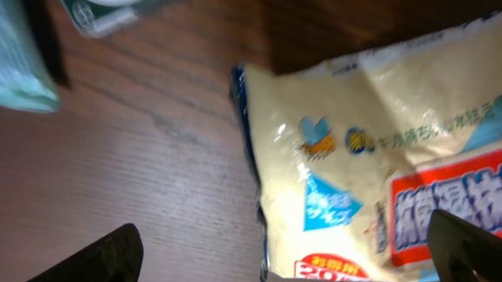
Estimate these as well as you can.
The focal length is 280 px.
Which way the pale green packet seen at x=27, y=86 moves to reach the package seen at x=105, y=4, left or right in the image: right.
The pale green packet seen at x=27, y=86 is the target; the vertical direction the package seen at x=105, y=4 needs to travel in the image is down.
